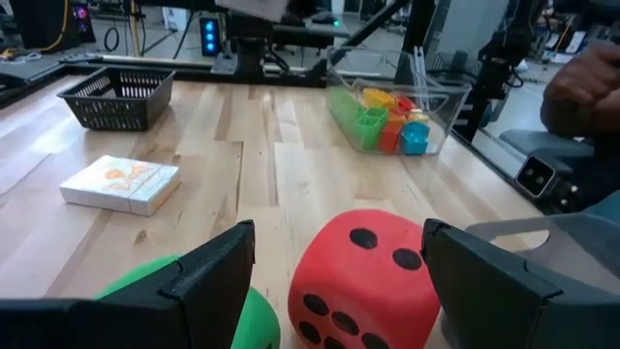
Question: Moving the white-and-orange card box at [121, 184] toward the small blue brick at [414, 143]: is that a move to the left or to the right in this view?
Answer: right

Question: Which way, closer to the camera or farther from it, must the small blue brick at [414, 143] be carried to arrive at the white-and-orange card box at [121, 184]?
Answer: closer

